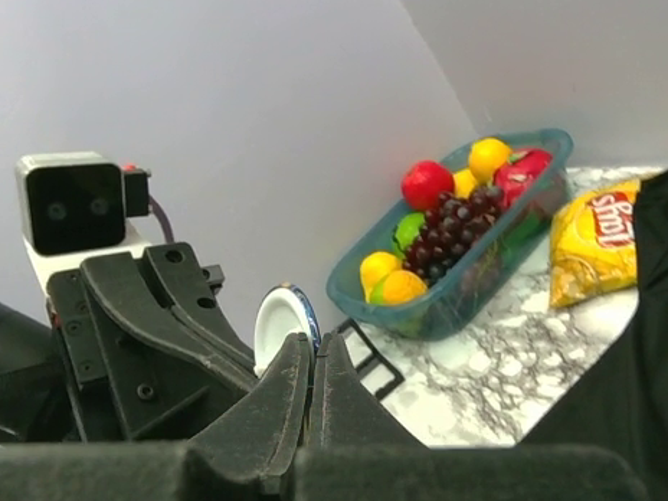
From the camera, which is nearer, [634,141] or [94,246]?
[94,246]

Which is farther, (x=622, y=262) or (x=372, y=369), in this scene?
(x=372, y=369)

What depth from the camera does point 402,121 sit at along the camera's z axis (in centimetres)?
88.6

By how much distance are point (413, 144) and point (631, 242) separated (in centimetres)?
39.9

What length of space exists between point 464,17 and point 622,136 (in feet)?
0.887

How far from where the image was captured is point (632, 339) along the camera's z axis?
1.669 ft

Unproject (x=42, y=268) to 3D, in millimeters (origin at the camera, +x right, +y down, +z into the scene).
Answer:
(-129, 8, 250)

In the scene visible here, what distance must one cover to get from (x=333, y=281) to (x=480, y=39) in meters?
0.401

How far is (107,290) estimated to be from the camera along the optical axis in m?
0.225

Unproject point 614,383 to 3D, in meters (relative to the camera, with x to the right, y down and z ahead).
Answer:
(0.250, 0.119, 0.494)

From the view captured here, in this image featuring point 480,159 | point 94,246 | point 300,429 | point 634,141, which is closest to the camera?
point 300,429

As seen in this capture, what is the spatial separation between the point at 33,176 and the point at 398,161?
699mm

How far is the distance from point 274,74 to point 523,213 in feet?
1.260

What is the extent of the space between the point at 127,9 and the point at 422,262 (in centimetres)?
48.4

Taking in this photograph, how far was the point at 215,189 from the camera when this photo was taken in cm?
76.9

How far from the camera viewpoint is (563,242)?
637mm

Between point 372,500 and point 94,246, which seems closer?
point 372,500

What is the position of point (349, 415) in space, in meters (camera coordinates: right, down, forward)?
(0.002, 0.027, 0.090)

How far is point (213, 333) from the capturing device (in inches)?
8.27

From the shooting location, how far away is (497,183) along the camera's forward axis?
75.3 centimetres

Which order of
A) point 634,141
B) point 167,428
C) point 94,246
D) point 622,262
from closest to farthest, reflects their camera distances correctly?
point 167,428, point 94,246, point 622,262, point 634,141

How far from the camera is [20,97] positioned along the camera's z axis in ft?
2.161

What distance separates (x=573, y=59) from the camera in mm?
712
